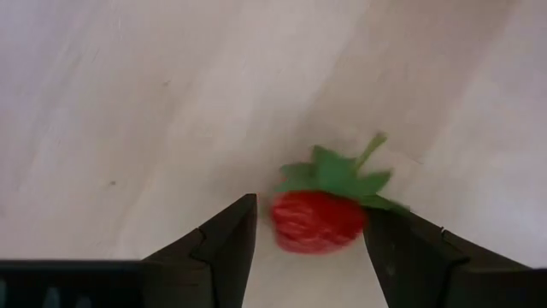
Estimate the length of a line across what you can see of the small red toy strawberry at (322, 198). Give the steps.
Actual span: about 4.8 cm
Endpoints: (270, 214), (389, 179)
Span in pixels = sqrt((389 - 270)^2 + (214 - 179)^2) = 124 px
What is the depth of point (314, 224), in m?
0.092
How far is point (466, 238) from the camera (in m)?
0.106
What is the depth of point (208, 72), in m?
0.108
